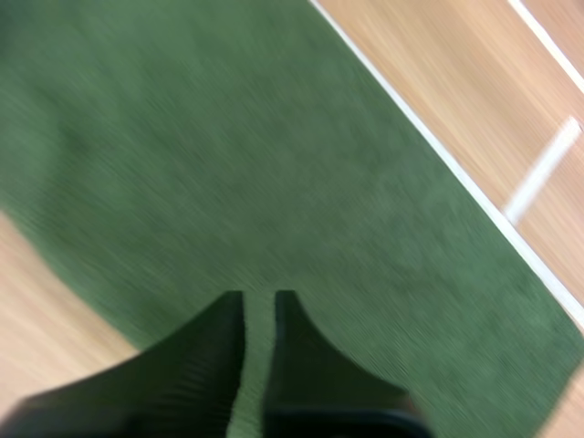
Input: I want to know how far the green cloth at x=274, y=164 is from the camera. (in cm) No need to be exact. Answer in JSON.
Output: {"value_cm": 21}
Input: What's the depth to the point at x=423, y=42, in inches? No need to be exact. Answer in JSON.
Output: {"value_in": 10}
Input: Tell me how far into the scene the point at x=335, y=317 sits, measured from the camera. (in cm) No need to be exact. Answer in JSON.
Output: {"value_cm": 20}
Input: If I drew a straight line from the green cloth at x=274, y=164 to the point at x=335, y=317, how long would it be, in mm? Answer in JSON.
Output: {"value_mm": 93}
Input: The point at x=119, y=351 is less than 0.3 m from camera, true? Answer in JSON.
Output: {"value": true}
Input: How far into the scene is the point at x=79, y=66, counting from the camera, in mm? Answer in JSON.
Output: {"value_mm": 190}
